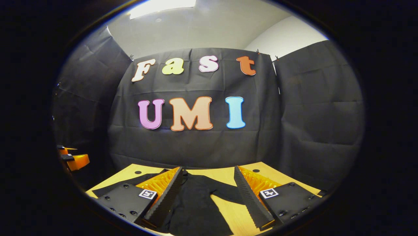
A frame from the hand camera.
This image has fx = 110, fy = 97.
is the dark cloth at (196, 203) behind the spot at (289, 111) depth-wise no
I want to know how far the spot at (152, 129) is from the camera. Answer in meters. 0.871 m
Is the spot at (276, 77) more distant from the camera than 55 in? no
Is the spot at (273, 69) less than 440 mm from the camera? no
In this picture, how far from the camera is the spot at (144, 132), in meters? 0.866 m
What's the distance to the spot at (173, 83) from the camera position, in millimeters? 877 mm
